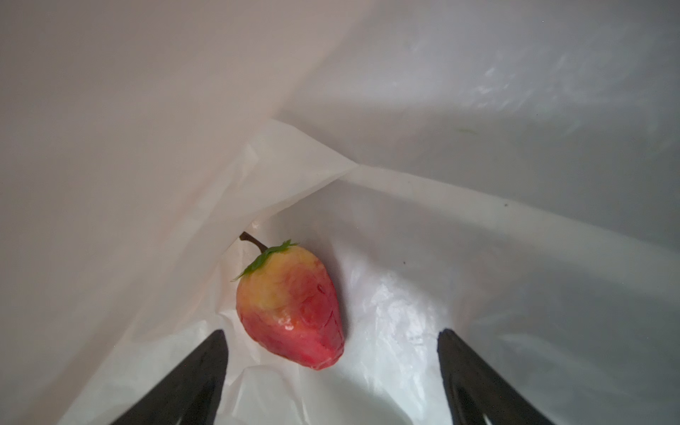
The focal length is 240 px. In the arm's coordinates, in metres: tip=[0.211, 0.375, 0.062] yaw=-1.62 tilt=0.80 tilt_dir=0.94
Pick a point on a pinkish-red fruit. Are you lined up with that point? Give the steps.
Pinkish-red fruit: at (291, 309)
Going straight down, the gripper lands at: (384, 300)
Error right in the picture ~ -0.036 m
Error up in the picture ~ -0.003 m
Picture right, in the arm's axes = (cos(yaw), sin(yaw)) = (cos(-1.62), sin(-1.62)) = (-0.049, -0.999)
Picture up, in the arm's axes = (-sin(yaw), cos(yaw)) = (0.999, -0.049)
Move = error right * picture right + error up * picture up = -0.036 * (-0.049, -0.999) + (-0.003) * (0.999, -0.049) = (-0.001, 0.036) m
New position = tip + move = (0.211, 0.375) + (-0.001, 0.036) = (0.210, 0.411) m
Length of the move = sqrt((-0.001)**2 + 0.036**2) = 0.036 m
Lined up (within 0.02 m)? 0.036 >= 0.02, so no
